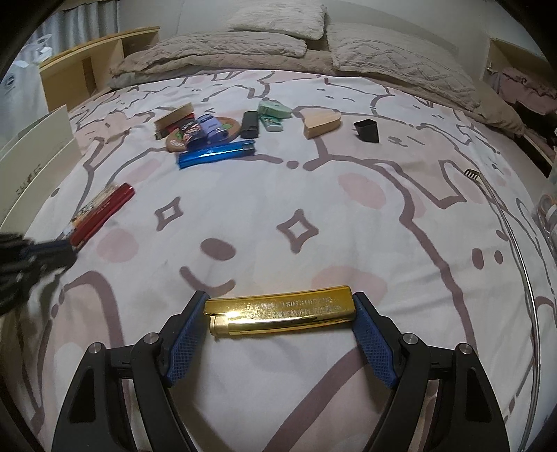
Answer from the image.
Q1. The gold lighter — how wide is it in reality, in centimetres? No need to be exact.
A1. 2 centimetres

Q2. Camera distance of the gold lighter, in centimetres? No need to be exact.
A2. 10 centimetres

